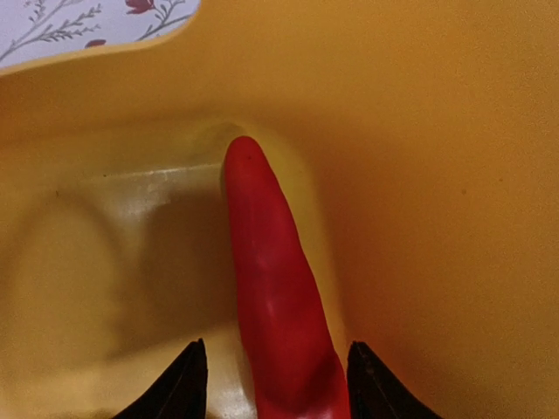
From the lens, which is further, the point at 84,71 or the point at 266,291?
the point at 266,291

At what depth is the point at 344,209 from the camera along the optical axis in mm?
106

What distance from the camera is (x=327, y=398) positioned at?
0.276 feet

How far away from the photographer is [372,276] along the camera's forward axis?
99mm

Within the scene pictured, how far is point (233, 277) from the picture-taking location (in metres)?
0.118

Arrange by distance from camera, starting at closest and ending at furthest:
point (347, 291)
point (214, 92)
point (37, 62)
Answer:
point (37, 62) → point (214, 92) → point (347, 291)

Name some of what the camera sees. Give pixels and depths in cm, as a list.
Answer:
- red pepper [272, 279]: 9.1 cm

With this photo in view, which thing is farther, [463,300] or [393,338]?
[393,338]

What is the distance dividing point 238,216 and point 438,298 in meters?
0.067

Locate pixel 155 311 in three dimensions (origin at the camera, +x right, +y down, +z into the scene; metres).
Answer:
(-0.049, 0.042, 0.108)

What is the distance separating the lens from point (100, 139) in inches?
3.86

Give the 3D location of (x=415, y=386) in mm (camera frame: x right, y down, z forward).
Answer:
(47, 62, 82)

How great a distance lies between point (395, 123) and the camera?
0.070 metres

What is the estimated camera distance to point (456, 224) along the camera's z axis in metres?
0.064

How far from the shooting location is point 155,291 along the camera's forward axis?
4.28 inches

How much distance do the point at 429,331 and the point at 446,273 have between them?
0.069 ft

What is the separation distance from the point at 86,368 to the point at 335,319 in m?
0.111

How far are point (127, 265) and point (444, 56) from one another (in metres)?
0.122
